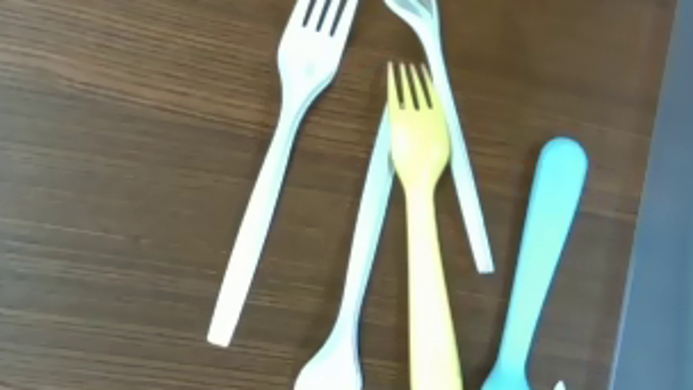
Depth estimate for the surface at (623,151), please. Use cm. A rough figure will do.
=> ~34cm.
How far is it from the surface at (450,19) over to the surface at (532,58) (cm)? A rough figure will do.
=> ~4cm.
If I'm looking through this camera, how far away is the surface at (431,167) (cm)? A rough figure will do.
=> ~32cm.
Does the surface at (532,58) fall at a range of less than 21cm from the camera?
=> No.
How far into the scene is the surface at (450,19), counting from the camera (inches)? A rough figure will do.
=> ~13in.
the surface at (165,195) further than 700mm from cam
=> No.
